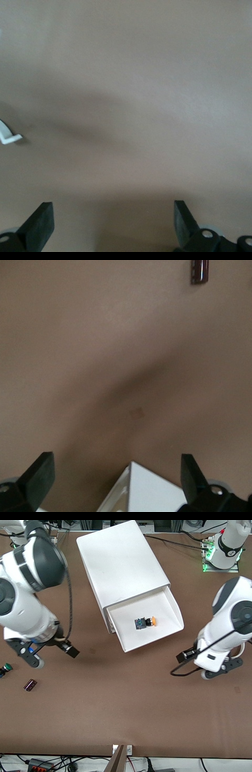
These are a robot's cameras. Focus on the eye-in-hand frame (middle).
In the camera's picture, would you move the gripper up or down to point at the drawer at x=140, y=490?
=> Down from the camera's view.
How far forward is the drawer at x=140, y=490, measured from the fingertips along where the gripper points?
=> Close to 25.0 cm.
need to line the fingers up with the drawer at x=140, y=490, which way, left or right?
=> Hmm, right.
